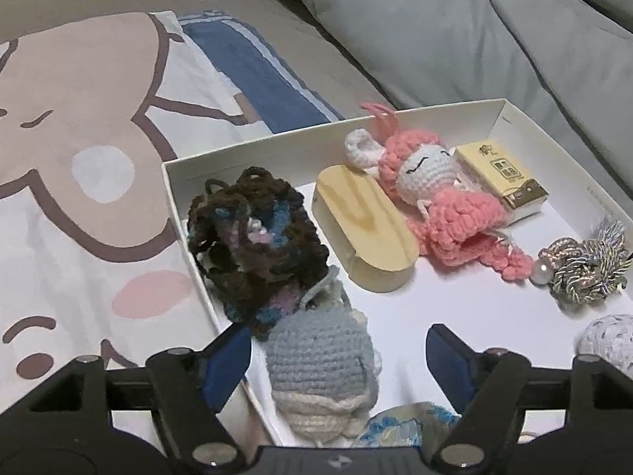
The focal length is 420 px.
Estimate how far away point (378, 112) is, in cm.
29.3
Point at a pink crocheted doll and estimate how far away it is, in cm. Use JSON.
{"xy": [416, 168], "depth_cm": 27.5}
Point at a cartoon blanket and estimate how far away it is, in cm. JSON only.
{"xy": [35, 251], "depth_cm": 21.3}
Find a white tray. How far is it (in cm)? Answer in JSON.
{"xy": [490, 312], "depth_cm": 26.2}
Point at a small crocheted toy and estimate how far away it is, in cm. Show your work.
Location: (322, 360)
Endpoints: (269, 376), (371, 343)
Size in the image = √((371 − 269)² + (376 − 343)²) = 107 px
True size ≈ 4.8 cm
Depth = focal length × true size ÷ size in the image = 420 × 4.8 ÷ 107 = 18.8 cm
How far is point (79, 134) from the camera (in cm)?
28.0
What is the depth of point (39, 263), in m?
0.210
